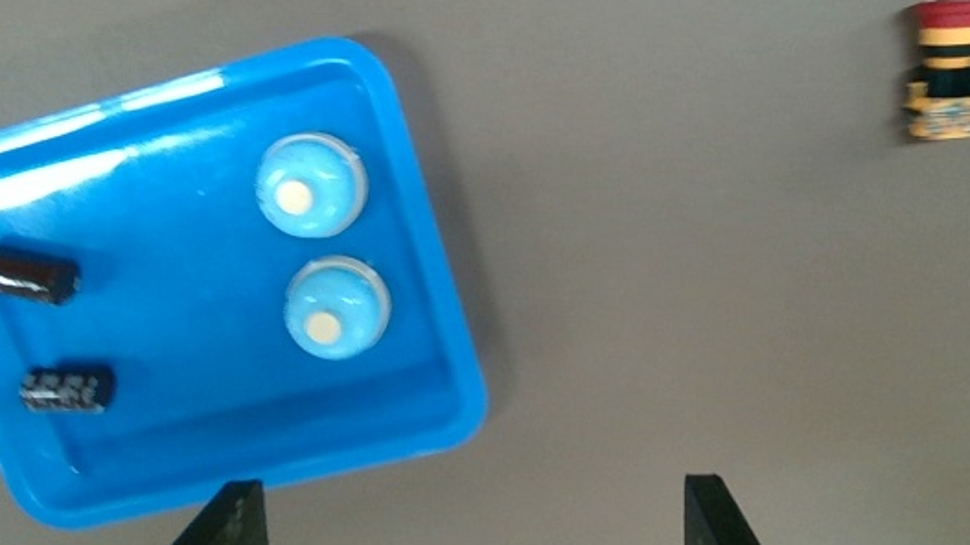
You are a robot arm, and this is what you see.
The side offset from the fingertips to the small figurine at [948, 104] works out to 25 centimeters to the right.
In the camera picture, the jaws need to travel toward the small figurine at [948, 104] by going up.
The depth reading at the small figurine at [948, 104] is 40 centimeters.
